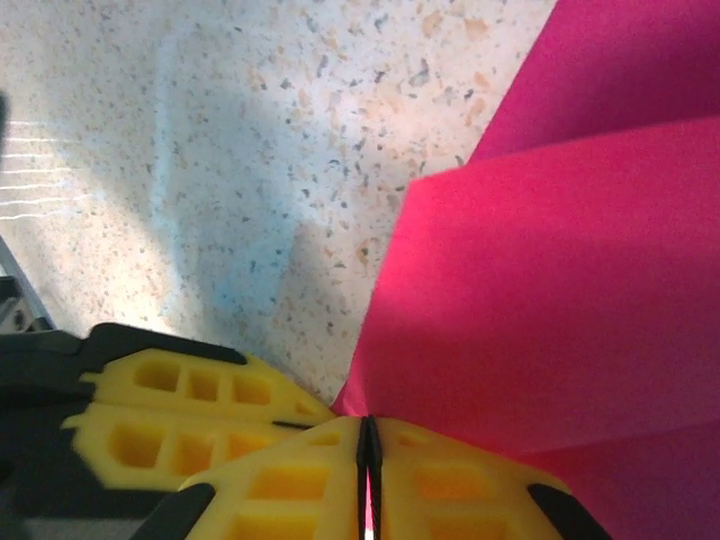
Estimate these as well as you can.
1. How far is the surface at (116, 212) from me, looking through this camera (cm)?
Looks like 20.6cm.
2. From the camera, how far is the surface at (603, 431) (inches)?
I'd say 2.7in.
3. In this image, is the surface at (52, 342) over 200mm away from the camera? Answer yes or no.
no
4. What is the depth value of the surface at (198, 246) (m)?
Its depth is about 0.157m.
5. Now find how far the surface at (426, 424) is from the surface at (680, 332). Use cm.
Around 5.0cm.
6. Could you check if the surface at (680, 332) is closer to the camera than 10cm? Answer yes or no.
yes
